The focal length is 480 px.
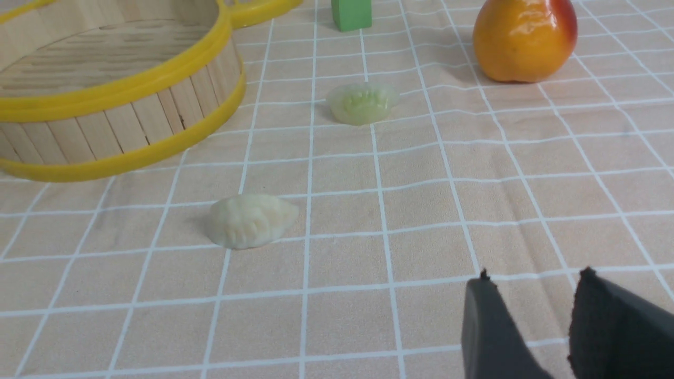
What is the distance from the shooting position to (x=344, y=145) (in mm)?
362

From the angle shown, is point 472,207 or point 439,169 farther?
point 439,169

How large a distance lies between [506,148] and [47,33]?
432 millimetres

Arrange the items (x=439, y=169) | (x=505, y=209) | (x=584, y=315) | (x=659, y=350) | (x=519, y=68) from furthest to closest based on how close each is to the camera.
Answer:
(x=519, y=68)
(x=439, y=169)
(x=505, y=209)
(x=584, y=315)
(x=659, y=350)

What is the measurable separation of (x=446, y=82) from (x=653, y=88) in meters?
0.16

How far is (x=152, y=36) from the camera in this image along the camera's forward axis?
456mm

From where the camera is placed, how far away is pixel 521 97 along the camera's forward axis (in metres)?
0.39

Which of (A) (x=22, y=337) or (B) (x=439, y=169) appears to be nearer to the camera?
(A) (x=22, y=337)

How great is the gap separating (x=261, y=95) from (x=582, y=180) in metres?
0.27

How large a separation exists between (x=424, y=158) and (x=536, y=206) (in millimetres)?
83

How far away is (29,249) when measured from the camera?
307 millimetres

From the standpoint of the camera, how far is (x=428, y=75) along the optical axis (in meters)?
0.42

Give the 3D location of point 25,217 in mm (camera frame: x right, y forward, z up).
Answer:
(-221, 329, -13)

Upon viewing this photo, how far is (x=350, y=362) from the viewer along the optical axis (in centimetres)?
23.4

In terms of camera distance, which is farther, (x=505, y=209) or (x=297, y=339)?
(x=505, y=209)

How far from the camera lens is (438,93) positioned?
1.318 ft

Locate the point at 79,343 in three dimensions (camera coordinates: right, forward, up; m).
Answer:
(-0.142, 0.254, -0.077)

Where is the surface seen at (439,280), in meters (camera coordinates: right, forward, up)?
(0.051, 0.265, -0.046)

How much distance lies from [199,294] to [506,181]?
20.6 centimetres

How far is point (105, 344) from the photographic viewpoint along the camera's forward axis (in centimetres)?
25.3

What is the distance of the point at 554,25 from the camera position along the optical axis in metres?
0.36

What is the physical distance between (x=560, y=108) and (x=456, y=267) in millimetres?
182

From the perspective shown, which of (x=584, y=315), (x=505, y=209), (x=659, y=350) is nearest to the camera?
(x=659, y=350)
